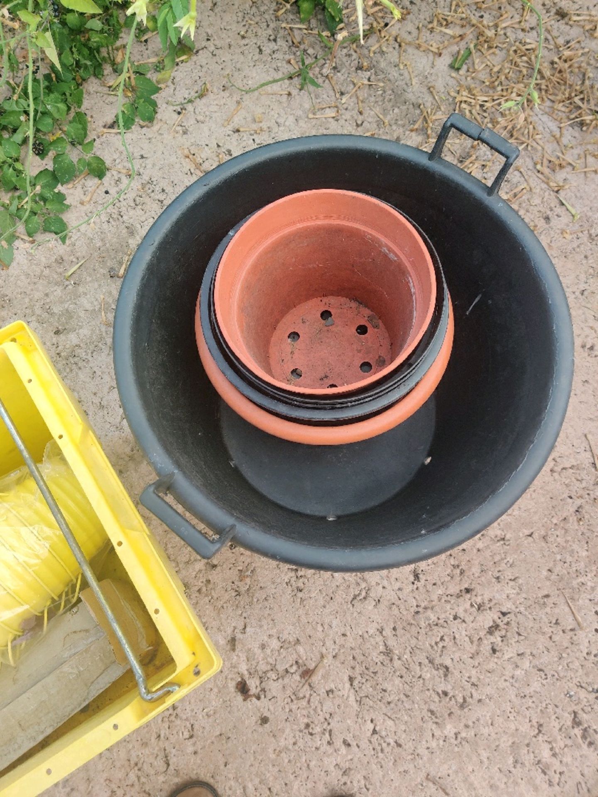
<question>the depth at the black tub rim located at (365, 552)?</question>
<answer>about 79.8 cm</answer>
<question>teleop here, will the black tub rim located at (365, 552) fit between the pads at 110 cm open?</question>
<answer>yes</answer>
